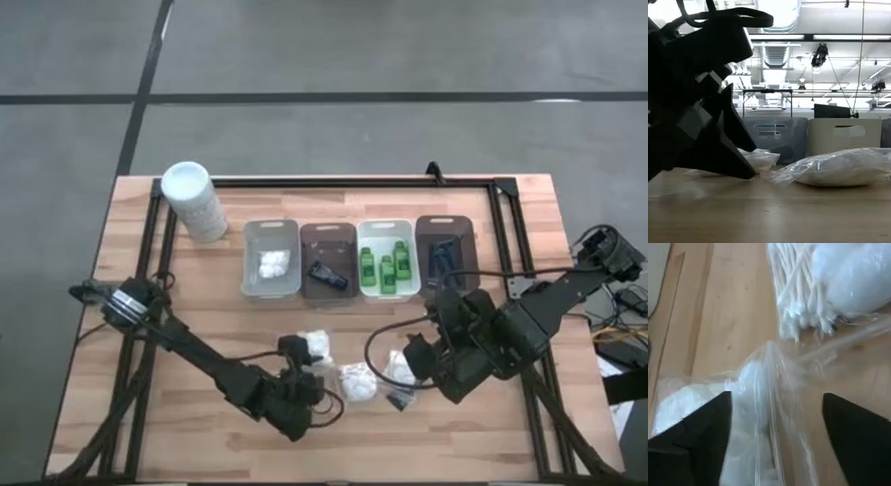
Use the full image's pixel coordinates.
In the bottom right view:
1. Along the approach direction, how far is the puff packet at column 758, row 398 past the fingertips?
Around 0.5 in forward.
